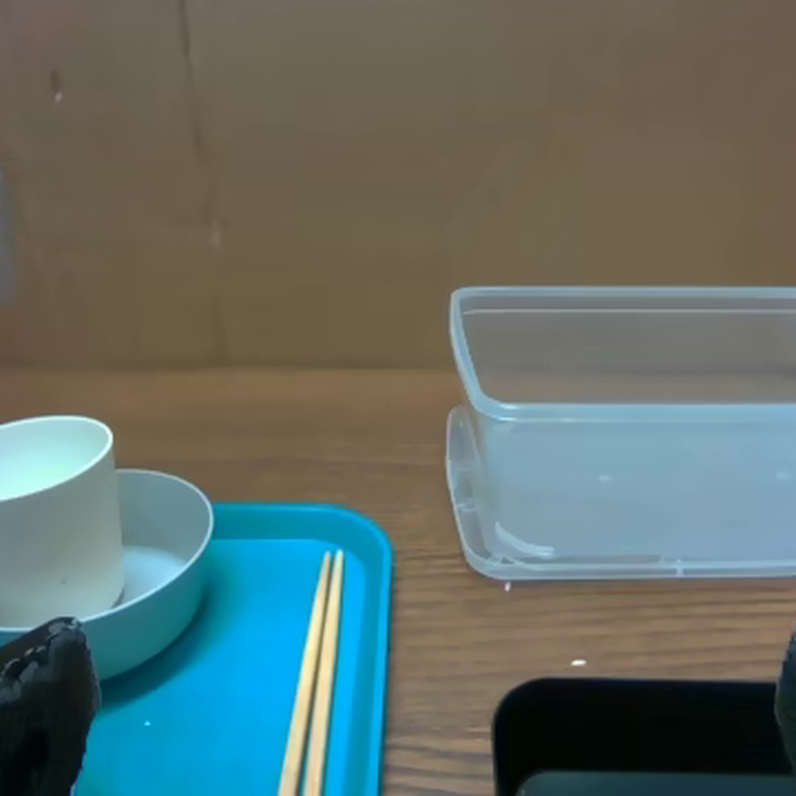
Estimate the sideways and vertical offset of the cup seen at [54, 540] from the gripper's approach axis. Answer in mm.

161mm to the left; 109mm down.

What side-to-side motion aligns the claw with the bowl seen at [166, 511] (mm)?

143mm to the left.

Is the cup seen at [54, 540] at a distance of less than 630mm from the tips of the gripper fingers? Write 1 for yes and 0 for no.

1

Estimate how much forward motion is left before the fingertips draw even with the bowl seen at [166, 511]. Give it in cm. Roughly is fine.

About 25cm.

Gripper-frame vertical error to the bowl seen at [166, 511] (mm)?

142mm down.

